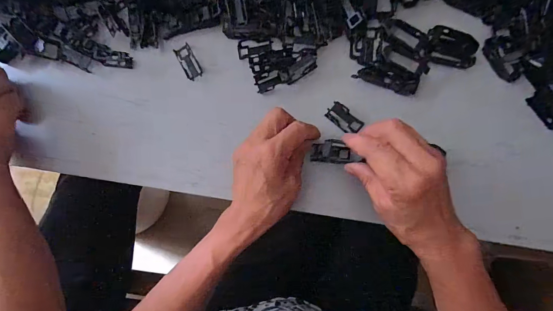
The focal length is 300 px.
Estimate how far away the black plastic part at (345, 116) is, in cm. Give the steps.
Opposite edges: (330, 107), (359, 131)
Actual span ≈ 4.1 cm
Apparent span = √((359 − 330)² + (131 − 107)²) = 38 px
Depth = focal length × actual span ÷ apparent span = 300 × 4.1 ÷ 38 = 32.4 cm
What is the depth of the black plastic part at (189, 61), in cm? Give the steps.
Opposite edges: (180, 47), (197, 77)
Actual span ≈ 4.0 cm
Apparent span = √((197 − 180)² + (77 − 47)²) = 34 px
Depth = focal length × actual span ÷ apparent span = 300 × 4.0 ÷ 34 = 35.3 cm
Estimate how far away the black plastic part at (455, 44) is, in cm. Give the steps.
Opposite edges: (426, 34), (479, 47)
Actual span ≈ 5.7 cm
Apparent span = √((479 − 426)² + (47 − 34)²) = 55 px
Depth = focal length × actual span ÷ apparent span = 300 × 5.7 ÷ 55 = 31.1 cm
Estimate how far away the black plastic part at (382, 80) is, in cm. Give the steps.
Opposite edges: (358, 70), (417, 87)
Actual span ≈ 6.6 cm
Apparent span = √((417 − 358)² + (87 − 70)²) = 61 px
Depth = focal length × actual span ÷ apparent span = 300 × 6.6 ÷ 61 = 32.5 cm
